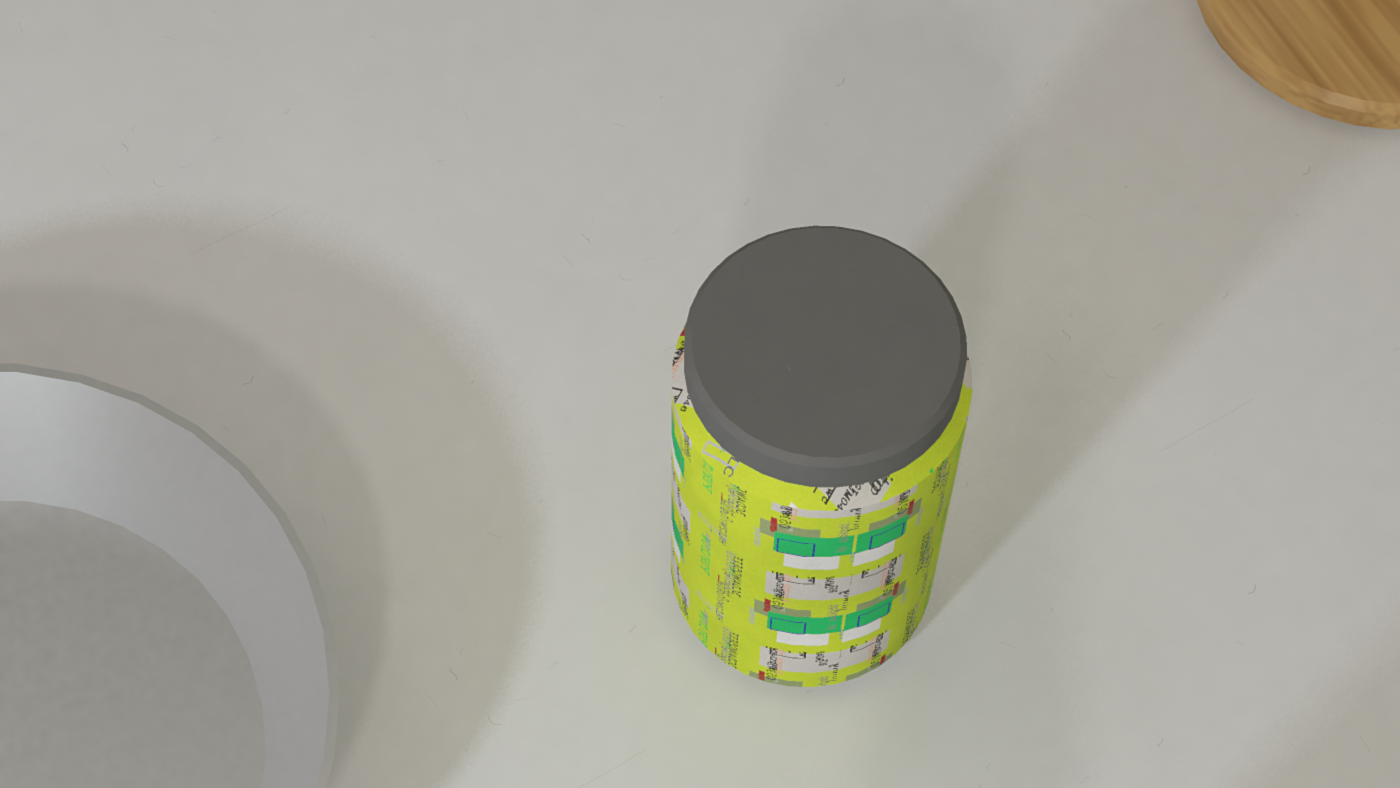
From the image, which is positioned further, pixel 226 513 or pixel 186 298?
pixel 186 298

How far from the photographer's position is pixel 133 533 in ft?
2.574

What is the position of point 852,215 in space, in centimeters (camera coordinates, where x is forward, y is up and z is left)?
(85.4, 6.2, -5.3)

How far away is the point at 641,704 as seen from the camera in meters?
0.761

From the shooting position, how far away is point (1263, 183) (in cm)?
86.2

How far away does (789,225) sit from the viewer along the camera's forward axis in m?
0.851

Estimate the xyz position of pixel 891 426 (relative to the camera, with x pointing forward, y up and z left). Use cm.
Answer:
(64.7, -0.9, -5.0)

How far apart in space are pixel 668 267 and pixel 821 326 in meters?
0.187

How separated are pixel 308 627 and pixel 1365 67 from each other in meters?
0.421

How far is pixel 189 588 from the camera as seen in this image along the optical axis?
30.51 inches

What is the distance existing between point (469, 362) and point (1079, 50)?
252 millimetres

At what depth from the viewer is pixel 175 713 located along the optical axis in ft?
2.473

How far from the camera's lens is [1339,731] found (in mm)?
760

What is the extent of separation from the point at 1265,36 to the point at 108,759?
46.7 cm

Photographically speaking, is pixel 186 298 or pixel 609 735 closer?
pixel 609 735

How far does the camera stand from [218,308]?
0.832 m

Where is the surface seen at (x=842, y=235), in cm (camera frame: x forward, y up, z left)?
(67.7, 4.3, -3.9)

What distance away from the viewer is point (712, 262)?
84.3cm

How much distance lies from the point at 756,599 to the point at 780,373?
8.7 centimetres

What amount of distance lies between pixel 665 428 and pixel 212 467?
14.9 centimetres

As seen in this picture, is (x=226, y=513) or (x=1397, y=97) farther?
(x=1397, y=97)
